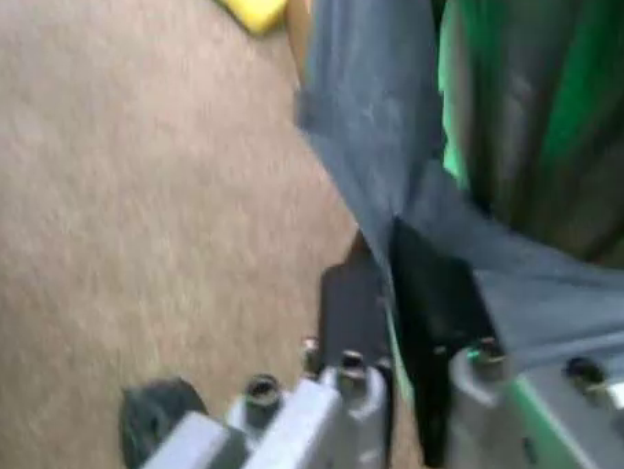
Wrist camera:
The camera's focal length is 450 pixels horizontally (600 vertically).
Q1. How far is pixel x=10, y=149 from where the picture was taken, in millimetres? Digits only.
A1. 375

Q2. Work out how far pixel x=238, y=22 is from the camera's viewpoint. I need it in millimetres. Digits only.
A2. 572

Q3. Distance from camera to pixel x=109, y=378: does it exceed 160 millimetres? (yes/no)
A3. Yes.

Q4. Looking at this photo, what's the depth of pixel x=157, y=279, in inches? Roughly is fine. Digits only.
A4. 14

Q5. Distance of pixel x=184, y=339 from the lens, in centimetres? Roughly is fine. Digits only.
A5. 35

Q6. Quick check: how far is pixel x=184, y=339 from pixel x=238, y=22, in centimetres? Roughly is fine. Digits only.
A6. 34

